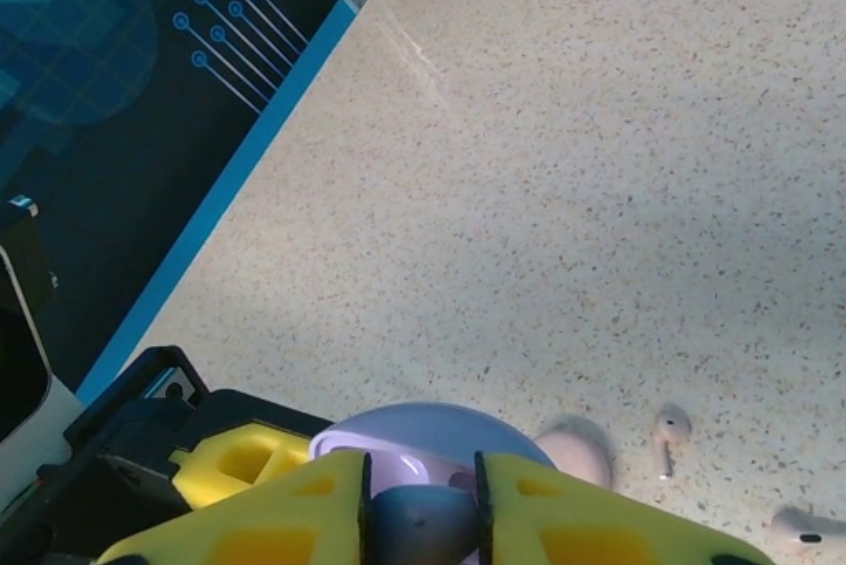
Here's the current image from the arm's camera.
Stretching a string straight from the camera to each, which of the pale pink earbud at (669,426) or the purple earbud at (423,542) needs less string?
the purple earbud
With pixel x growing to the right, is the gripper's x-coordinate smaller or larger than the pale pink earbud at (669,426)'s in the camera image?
smaller
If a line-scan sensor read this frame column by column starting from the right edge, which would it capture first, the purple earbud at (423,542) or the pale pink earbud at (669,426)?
the pale pink earbud
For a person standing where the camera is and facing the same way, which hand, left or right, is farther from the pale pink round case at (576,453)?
left
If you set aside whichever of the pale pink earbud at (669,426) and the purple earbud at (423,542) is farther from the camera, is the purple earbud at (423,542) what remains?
yes
